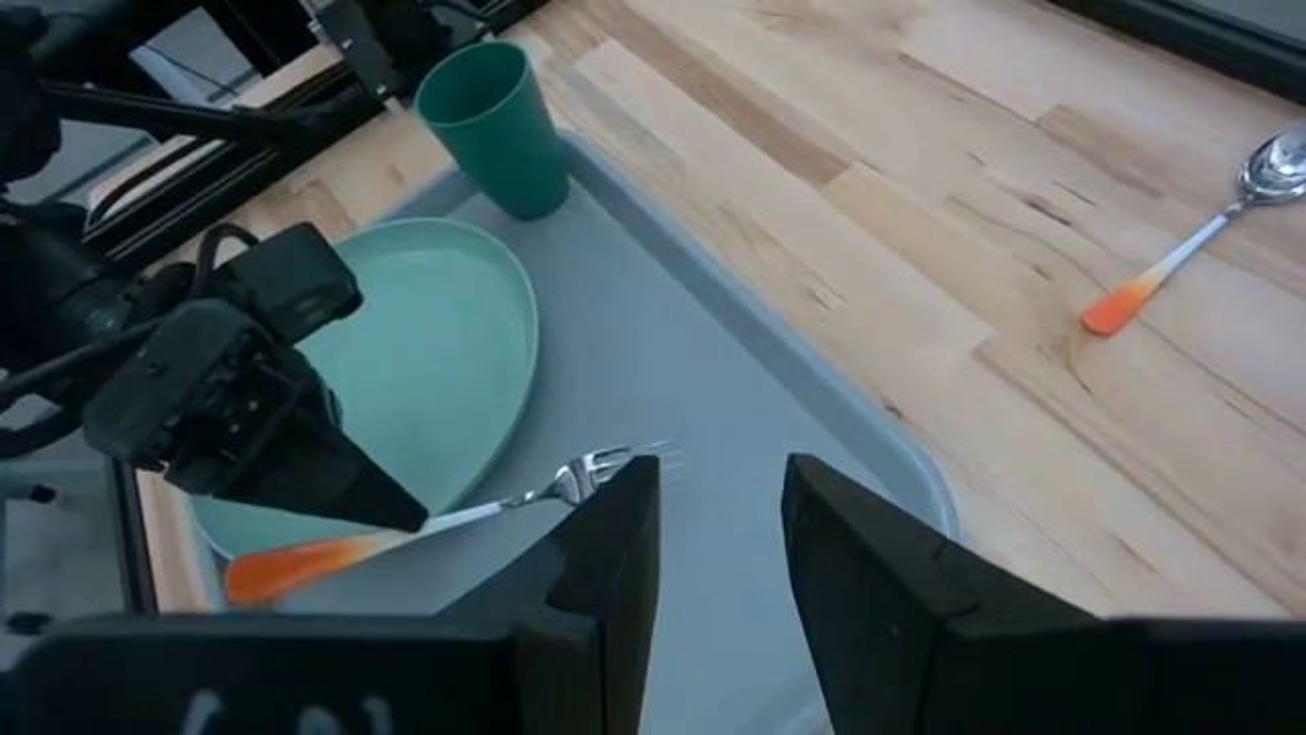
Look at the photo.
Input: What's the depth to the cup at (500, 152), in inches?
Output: 17 inches.
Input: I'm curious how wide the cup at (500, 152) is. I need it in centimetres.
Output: That'd be about 7 centimetres.
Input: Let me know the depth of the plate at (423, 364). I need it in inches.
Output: The camera is 18 inches from the plate at (423, 364).
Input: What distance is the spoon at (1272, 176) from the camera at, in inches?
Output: 14 inches from the camera.
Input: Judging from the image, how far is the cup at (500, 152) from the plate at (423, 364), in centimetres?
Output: About 15 centimetres, straight-line.
